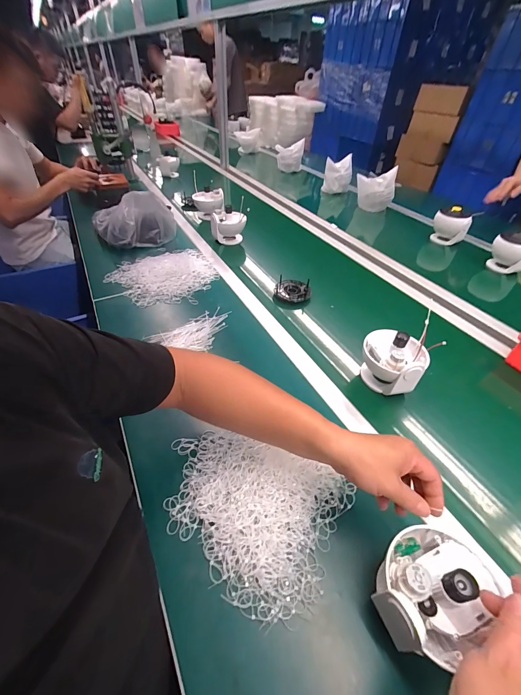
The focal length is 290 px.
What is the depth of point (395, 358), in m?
0.524
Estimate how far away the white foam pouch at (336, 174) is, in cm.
150.3
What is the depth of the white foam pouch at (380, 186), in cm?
130.2
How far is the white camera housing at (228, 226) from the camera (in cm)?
103.0
